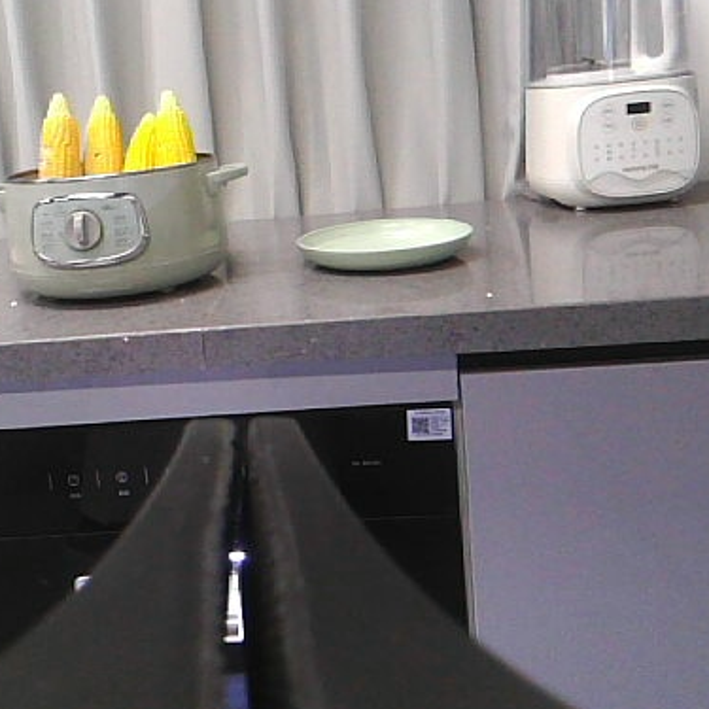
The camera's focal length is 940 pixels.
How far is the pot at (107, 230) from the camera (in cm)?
103.7
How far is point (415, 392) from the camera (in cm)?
85.6
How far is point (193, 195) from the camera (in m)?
0.985
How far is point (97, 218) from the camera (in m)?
0.936
